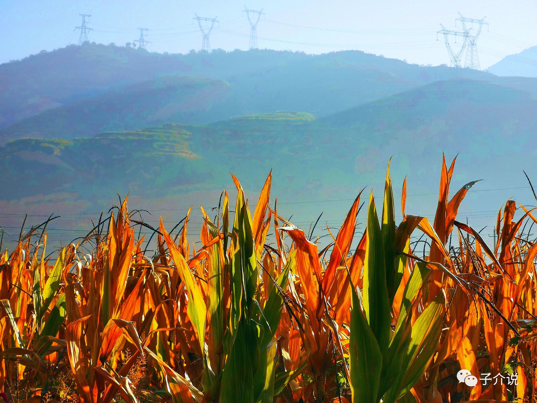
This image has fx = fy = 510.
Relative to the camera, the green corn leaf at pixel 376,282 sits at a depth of 1.42 metres.
